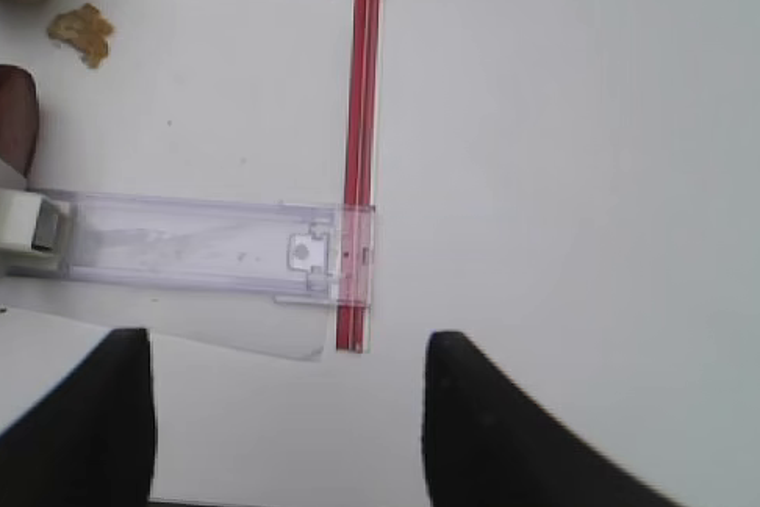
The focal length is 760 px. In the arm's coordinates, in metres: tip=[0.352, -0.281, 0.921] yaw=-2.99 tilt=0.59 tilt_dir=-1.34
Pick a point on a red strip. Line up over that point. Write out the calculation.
Red strip: pixel (351, 327)
Where the gripper would land: (310, 363)
Error right in the image ≈ 0.015 m
Error up in the image ≈ 0.013 m
Image right, in the arm's axes = (cos(yaw), sin(yaw)) = (cos(-2.99), sin(-2.99)) = (-0.989, -0.151)
Image up, in the arm's axes = (-sin(yaw), cos(yaw)) = (0.151, -0.989)
Move = error right · image right + error up · image up = 0.015 · (-0.989, -0.151) + 0.013 · (0.151, -0.989) = (-0.013, -0.015) m
Goal = tip + move = (0.352, -0.281) + (-0.013, -0.015) = (0.339, -0.296) m
Distance to move = √((-0.013)² + (-0.015)²) = 0.01985 m
Lined up before the move (within 0.02 m)? 0.01985 < 0.02, so yes
